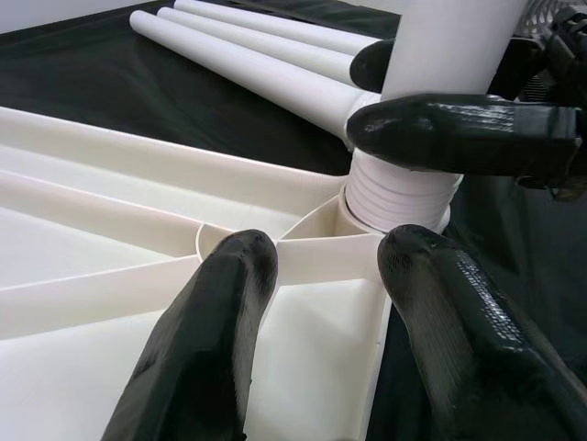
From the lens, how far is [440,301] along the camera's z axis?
0.069 metres

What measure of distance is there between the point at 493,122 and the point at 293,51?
25.0 centimetres

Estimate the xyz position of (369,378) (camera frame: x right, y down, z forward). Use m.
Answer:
(0.027, 0.061, 0.142)

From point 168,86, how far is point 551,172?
34.8 cm

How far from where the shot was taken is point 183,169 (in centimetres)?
22.6

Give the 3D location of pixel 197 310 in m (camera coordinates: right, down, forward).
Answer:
(-0.017, 0.016, 0.064)

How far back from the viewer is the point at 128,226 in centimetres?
19.9

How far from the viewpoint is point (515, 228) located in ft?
0.731

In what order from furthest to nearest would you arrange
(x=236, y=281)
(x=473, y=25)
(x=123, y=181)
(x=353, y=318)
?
(x=123, y=181), (x=353, y=318), (x=473, y=25), (x=236, y=281)

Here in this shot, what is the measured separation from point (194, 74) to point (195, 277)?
0.365 m

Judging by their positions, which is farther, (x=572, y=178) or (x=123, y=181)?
(x=123, y=181)

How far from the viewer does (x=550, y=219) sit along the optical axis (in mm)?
227

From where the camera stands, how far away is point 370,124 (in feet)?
0.447

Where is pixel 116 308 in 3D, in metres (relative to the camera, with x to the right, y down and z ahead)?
(-0.081, 0.039, 0.164)

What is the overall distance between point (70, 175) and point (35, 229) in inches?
1.98

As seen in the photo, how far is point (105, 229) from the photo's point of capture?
20.3 centimetres

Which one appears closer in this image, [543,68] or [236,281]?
[236,281]

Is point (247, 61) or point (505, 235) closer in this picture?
point (505, 235)

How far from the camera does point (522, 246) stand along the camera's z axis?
212 millimetres

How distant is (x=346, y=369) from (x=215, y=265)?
9.5 centimetres

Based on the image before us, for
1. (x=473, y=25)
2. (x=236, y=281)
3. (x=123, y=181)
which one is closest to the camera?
(x=236, y=281)

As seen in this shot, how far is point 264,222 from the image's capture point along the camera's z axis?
0.216 metres

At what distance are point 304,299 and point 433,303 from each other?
110 millimetres
